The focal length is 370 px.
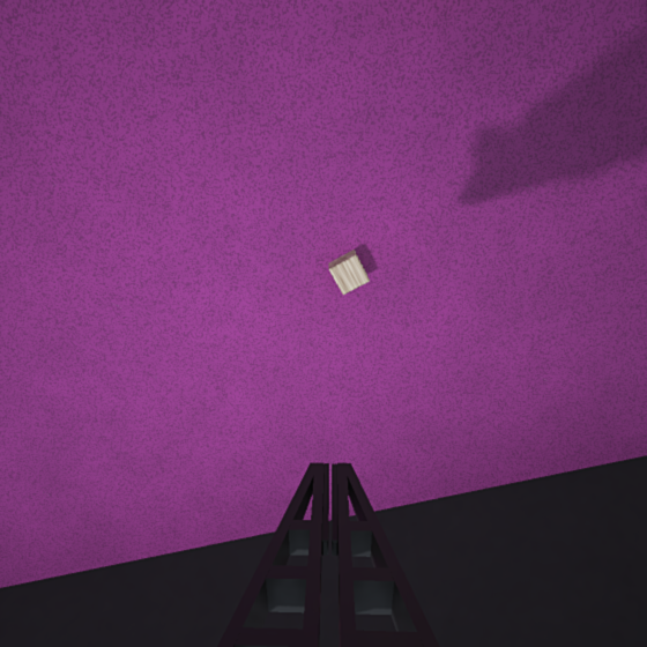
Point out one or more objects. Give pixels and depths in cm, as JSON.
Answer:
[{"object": "cube", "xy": [348, 272], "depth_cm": 33.3}]

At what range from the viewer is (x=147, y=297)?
371mm

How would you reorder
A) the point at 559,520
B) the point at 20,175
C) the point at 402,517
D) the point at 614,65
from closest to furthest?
the point at 614,65 → the point at 20,175 → the point at 559,520 → the point at 402,517

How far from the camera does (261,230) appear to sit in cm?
34.6

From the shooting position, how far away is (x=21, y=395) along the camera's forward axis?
415 mm

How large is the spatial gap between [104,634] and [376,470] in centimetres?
36.6

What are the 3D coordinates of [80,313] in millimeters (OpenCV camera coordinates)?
(-248, -10, 378)

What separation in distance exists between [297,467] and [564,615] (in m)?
0.29

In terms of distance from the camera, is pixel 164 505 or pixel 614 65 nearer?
pixel 614 65

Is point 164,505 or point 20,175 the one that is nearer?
point 20,175

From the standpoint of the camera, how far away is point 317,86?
0.30 meters

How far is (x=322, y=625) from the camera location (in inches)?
14.70

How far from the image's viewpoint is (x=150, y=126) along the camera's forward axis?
0.31 m

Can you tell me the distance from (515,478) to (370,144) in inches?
16.61

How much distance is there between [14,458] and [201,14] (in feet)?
1.69

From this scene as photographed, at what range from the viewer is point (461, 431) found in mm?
431

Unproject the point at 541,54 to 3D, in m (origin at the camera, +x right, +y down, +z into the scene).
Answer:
(0.174, -0.214, 0.295)

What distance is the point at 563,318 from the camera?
37.8cm
